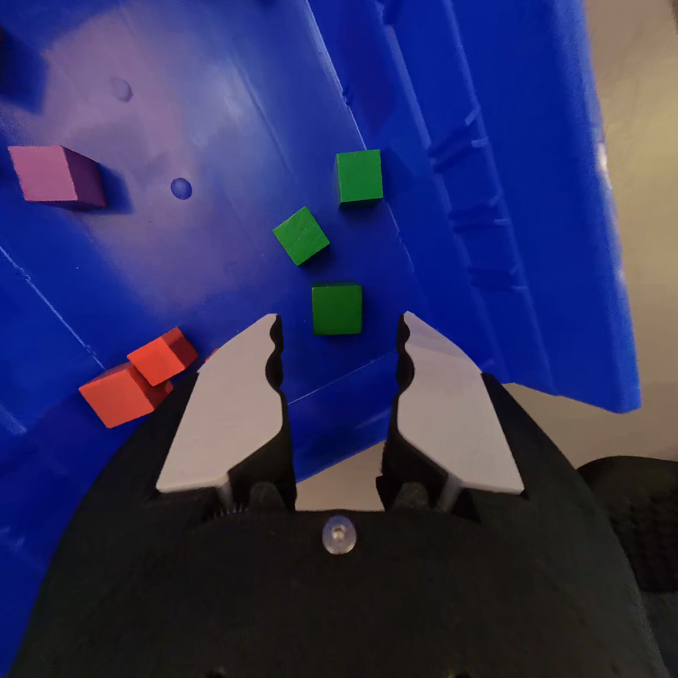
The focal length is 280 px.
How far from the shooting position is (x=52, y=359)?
0.136 m

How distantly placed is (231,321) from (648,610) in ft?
1.265

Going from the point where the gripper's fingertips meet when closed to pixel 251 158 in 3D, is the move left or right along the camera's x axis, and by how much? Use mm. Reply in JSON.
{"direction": "left", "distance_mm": 41}

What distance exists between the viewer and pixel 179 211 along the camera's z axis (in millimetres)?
133

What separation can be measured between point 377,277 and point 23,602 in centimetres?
18.8

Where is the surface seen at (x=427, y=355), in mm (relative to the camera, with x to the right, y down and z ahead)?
(30, 5, 97)

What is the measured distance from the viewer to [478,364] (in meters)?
0.140

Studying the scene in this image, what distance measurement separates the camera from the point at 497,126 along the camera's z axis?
0.075 meters

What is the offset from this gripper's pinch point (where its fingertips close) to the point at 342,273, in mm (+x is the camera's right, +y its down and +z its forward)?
(1, -25, 9)

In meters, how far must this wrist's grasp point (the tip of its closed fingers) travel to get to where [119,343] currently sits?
0.118

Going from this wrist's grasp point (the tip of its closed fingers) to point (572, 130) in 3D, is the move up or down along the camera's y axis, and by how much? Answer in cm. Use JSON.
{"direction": "up", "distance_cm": 3.3}

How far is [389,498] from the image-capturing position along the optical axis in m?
0.187

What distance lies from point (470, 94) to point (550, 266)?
0.171ft

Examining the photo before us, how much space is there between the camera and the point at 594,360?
0.083 metres

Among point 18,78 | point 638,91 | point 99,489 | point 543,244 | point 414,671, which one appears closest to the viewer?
point 414,671

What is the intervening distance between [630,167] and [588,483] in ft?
0.668

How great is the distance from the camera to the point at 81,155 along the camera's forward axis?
0.119 metres

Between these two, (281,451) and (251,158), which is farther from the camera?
(251,158)

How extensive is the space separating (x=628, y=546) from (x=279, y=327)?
0.294 meters

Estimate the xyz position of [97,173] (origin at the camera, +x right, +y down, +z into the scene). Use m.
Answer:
(-0.107, -0.074, 0.126)

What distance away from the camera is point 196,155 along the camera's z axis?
0.128 metres

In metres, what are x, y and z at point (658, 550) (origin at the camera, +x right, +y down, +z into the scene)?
(0.236, 0.156, 0.210)

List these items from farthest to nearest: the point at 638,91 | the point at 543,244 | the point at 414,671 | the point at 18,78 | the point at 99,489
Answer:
the point at 638,91, the point at 18,78, the point at 543,244, the point at 99,489, the point at 414,671

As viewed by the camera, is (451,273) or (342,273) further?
(342,273)

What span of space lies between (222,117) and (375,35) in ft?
0.231

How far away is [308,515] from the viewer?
0.051 m
